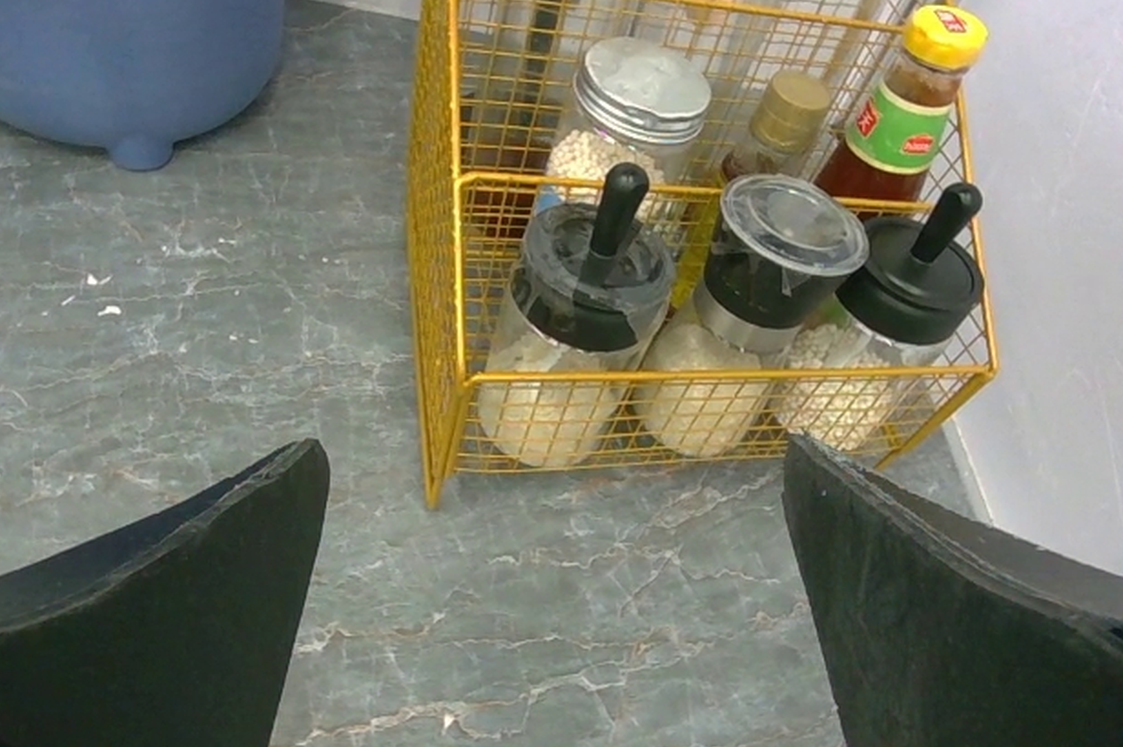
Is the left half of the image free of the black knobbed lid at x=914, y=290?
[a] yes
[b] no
[a]
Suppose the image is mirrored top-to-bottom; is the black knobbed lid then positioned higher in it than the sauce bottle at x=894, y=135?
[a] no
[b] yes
[b]
